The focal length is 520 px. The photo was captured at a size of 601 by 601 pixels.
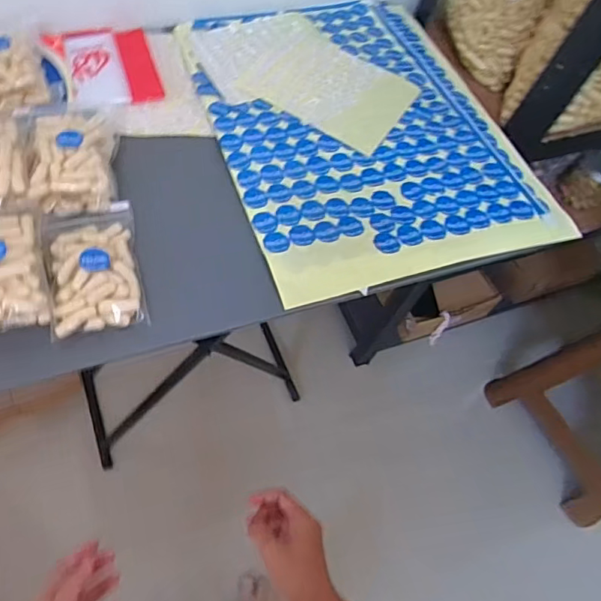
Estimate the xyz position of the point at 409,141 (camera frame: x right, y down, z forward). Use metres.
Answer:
(0.138, -0.209, 0.673)

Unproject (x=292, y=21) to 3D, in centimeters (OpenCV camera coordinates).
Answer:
(-1.2, -44.2, 77.1)

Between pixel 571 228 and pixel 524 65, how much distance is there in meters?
0.28

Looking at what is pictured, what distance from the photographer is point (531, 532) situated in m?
1.62

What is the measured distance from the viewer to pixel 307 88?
684mm

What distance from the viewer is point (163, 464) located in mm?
1607

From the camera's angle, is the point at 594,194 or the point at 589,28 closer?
the point at 589,28

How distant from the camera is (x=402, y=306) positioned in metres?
1.42

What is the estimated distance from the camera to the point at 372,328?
1454 millimetres

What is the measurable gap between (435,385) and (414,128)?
3.589 ft

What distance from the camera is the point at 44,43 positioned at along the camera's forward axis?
0.65 metres

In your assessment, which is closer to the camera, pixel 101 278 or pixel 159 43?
pixel 101 278

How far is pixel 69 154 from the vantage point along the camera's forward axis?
1.658 ft

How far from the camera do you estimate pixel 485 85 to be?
0.81m

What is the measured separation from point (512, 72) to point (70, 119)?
0.64m

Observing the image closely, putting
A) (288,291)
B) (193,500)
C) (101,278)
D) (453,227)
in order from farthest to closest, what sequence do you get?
(193,500), (453,227), (288,291), (101,278)

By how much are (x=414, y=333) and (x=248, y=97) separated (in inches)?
36.74

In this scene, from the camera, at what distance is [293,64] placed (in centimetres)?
71.2

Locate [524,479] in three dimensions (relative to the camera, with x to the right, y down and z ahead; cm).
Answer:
(59.0, 46.8, 158.2)

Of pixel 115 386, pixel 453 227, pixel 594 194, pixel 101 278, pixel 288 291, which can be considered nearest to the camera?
pixel 101 278

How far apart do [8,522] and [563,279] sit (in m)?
1.62

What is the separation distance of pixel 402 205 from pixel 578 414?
108.1 centimetres
